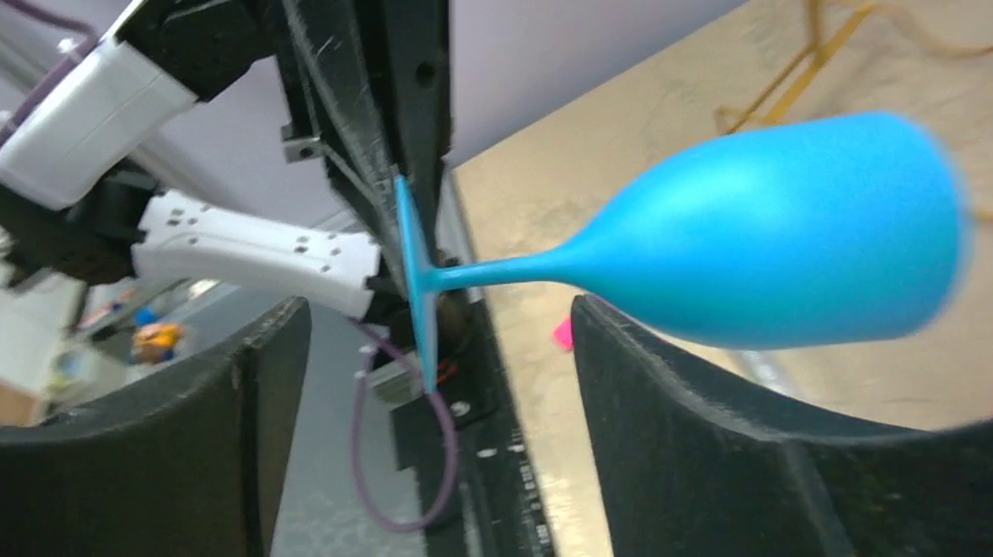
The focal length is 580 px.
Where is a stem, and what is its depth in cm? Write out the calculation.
Pixel: (497, 269)
Edge pixels: (433, 281), (556, 264)
Apparent size = sqrt((556 - 433)^2 + (281 - 264)^2) = 124 px
Physical size: about 4.3 cm
Depth = focal length * physical size / apparent size = 580 * 4.3 / 124 = 20.1 cm
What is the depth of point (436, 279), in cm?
20.4
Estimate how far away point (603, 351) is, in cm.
12.0
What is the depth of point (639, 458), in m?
0.099
